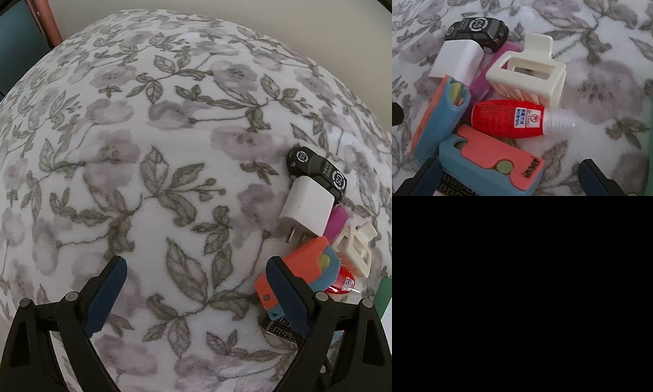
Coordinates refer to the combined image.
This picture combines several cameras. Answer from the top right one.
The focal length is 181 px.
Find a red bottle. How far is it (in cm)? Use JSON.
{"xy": [511, 118], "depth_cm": 12.3}
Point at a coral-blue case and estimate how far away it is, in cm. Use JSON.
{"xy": [493, 171], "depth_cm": 10.0}
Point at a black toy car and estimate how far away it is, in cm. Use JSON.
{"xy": [477, 32], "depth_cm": 15.7}
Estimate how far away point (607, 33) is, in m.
0.14
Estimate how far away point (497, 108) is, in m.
0.13
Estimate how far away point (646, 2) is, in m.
0.14
